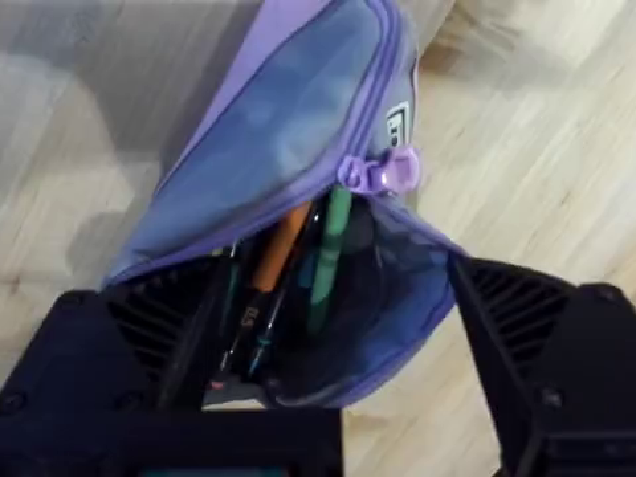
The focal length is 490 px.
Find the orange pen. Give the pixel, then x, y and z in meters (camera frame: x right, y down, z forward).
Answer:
(276,259), at (-0.018, 0.009, 0.215)

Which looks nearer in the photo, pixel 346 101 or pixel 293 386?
pixel 346 101

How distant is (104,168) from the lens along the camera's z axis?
231mm

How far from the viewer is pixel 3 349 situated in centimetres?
25.3

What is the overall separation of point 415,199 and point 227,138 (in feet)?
0.428

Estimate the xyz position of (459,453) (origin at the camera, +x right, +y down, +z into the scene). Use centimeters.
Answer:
(11.5, 17.6, 39.4)

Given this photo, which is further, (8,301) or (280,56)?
(8,301)

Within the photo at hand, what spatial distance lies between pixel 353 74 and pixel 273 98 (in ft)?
0.110

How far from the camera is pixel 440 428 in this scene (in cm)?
37.5

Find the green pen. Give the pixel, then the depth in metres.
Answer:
(329, 259), 0.203 metres

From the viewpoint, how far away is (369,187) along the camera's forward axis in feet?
0.576

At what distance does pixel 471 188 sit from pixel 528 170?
4.0cm

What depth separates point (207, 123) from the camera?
226 mm

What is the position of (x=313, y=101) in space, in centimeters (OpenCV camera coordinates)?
(-0.2, -5.0, 17.5)

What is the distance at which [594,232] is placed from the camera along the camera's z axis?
0.337 meters

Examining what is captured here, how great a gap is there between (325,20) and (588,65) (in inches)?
7.32

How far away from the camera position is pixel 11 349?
10.00 inches

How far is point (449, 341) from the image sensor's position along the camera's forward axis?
34.0 cm

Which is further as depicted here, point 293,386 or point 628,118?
point 628,118
